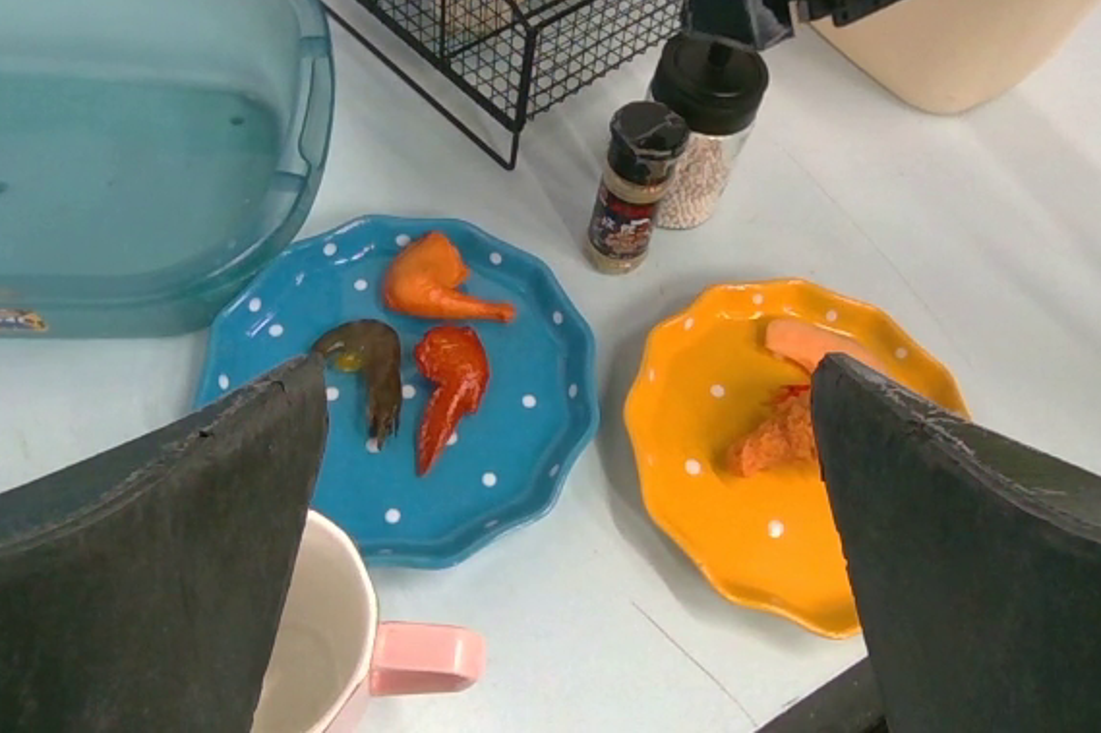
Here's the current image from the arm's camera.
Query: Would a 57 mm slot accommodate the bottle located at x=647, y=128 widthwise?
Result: Yes.
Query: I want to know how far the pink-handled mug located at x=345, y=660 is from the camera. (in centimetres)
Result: Somewhere near 27 cm.
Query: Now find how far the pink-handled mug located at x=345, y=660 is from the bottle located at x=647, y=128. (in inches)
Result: I'd say 11 in.
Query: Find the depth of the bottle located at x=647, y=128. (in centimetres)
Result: About 43 cm.
